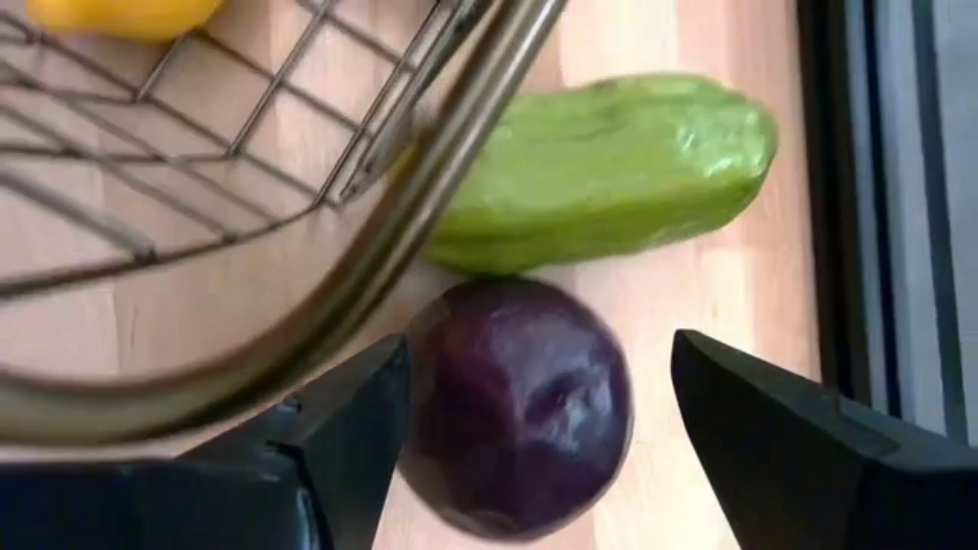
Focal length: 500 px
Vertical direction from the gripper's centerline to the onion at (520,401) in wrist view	Down.
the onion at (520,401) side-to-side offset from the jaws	Left 0.4 centimeters.
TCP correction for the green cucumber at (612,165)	Right 2.0 centimeters / up 3.8 centimeters.
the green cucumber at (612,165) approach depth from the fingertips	3.2 centimeters.
